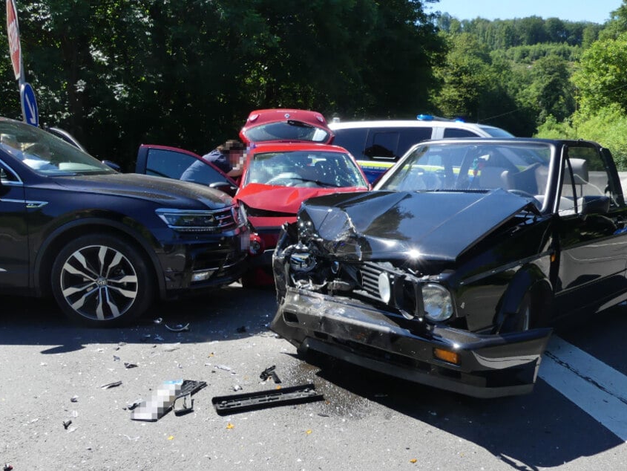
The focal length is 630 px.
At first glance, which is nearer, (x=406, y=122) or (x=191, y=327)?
(x=191, y=327)

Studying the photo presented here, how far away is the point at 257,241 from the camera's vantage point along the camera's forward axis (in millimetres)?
6723

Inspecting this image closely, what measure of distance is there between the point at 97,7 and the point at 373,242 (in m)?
14.6

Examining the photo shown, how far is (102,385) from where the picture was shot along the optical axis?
4.14 meters

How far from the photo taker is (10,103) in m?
16.5

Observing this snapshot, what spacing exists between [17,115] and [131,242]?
1332 cm

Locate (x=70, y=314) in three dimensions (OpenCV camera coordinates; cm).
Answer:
(-204, 67, 528)

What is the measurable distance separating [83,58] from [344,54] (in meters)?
9.41

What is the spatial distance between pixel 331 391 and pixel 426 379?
822 millimetres

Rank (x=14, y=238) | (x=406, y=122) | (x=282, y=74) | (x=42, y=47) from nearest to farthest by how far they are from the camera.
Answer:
(x=14, y=238) → (x=406, y=122) → (x=42, y=47) → (x=282, y=74)

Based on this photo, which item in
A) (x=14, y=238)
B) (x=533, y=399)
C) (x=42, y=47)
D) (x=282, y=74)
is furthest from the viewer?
(x=282, y=74)

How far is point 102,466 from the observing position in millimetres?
3134

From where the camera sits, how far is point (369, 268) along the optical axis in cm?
392

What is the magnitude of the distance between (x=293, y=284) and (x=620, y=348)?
9.77 feet

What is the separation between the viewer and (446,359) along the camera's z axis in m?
3.42

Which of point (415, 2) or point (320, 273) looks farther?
point (415, 2)

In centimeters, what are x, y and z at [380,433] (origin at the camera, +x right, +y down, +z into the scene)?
(38, 113, 359)

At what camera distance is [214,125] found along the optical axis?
2067cm

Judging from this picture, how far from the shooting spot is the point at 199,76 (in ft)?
60.2

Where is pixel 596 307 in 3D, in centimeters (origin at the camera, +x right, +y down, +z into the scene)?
(237, 61, 529)

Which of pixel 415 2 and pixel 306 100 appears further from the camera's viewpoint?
pixel 415 2

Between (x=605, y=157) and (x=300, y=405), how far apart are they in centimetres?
384

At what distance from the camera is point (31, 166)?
5.41 meters
